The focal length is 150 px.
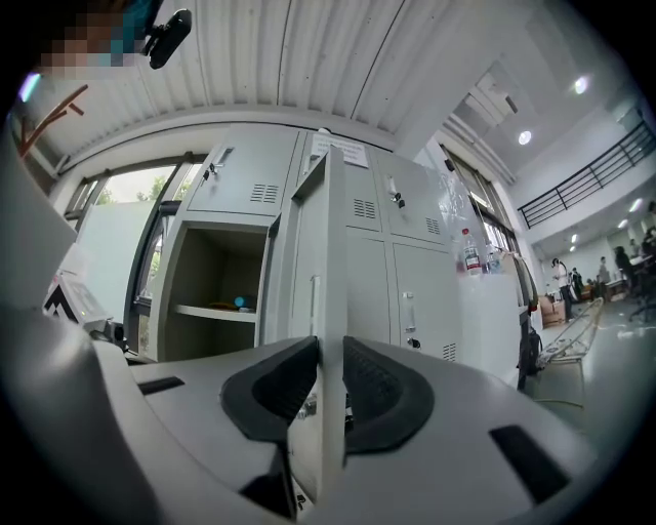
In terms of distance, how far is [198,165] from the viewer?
1161mm

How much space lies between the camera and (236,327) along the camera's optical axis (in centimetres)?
60.6

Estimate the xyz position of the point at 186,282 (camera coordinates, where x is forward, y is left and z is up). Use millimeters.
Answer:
(345, 409, -61)

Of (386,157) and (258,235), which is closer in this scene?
(258,235)

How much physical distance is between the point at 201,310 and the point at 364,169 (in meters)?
0.66

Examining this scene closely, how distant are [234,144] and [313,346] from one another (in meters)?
0.65

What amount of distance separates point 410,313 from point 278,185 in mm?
507

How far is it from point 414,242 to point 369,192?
8.57 inches

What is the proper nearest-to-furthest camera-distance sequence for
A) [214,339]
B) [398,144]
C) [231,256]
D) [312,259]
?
[312,259] < [214,339] < [231,256] < [398,144]

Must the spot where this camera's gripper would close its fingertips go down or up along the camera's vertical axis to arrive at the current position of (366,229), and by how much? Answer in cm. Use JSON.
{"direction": "up", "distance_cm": 14.2}

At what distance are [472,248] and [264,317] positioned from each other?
0.81 meters

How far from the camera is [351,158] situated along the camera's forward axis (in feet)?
1.65

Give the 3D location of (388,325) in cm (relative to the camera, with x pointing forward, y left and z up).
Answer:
(35.2, -14.5, -15.9)

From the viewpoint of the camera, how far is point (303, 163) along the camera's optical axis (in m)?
0.45

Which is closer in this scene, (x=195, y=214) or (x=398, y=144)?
(x=195, y=214)

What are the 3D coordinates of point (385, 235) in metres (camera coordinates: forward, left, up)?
(0.433, -0.163, 0.075)

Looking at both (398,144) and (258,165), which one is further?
(398,144)

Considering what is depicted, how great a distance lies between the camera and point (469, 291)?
466mm

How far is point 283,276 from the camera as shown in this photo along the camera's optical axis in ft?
0.65

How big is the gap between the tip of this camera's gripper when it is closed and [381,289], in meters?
0.30

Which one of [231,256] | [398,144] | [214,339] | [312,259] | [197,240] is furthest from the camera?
[398,144]

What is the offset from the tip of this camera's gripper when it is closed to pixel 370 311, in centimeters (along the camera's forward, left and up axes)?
(24.6, -10.3, -6.7)

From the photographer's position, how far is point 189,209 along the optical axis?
31.4 centimetres

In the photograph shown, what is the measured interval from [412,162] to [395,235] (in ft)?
1.60

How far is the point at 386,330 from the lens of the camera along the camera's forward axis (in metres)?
0.35

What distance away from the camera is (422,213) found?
0.52 metres

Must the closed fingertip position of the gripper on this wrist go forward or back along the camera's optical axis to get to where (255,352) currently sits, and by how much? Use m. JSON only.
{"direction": "back", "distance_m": 0.032}
